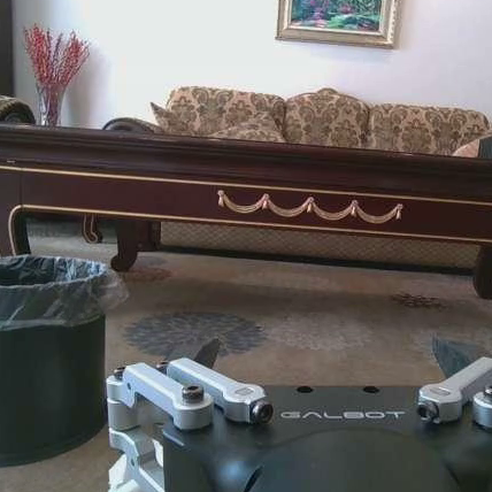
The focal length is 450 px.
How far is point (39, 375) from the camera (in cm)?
63.2
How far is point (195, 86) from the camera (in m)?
2.83
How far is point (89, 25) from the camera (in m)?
3.04
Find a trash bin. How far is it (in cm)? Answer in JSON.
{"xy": [25, 323], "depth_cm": 60.3}
